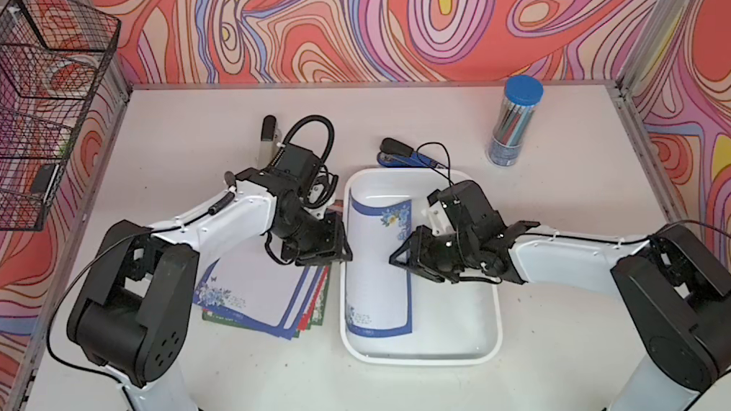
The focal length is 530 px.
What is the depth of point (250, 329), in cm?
86.8
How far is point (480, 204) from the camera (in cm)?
75.3
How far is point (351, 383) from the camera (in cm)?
82.9
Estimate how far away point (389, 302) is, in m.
0.878
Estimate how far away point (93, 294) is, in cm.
48.8
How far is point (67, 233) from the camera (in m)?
1.034
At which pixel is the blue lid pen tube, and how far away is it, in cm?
(523, 93), 94.9 cm
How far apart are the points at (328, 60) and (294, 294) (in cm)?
54.9
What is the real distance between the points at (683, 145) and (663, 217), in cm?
15.9
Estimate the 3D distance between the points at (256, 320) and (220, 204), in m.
0.370
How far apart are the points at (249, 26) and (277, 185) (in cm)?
57.1
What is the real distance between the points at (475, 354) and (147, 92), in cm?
91.1
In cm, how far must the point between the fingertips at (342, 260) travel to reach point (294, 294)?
10.3
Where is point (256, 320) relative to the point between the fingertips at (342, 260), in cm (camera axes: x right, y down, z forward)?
-14.3, 9.5, -1.7
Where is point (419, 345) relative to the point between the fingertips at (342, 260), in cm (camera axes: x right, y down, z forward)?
12.5, 12.7, -4.0
